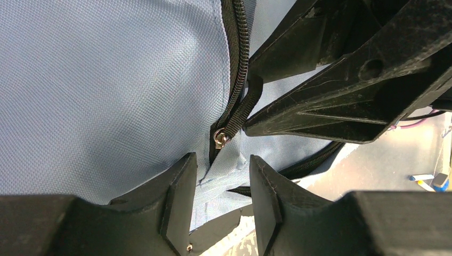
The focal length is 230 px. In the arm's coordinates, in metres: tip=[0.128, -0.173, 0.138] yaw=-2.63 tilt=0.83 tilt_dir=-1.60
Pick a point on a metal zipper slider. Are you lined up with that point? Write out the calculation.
Metal zipper slider: pixel (219, 140)
Spot straight below the gripper: (217, 154)
Gap right in the image ≈ -0.002 m
Gap up in the image ≈ 0.013 m
Image right, in the arm's axes = (cos(yaw), sin(yaw)) = (cos(-2.63), sin(-2.63)) = (-0.872, -0.490)
Image up, in the arm's axes = (-sin(yaw), cos(yaw)) = (0.490, -0.872)
Move = gap right × image right + gap up × image up = -0.002 × (-0.872, -0.490) + 0.013 × (0.490, -0.872) = (0.008, -0.010) m
Target = tip + move = (0.128, -0.173) + (0.008, -0.010) = (0.136, -0.183) m
Length of the move = √(0.008² + (-0.010)²) = 0.013 m
Lined up (within 0.02 m)? 0.013 < 0.02, so yes
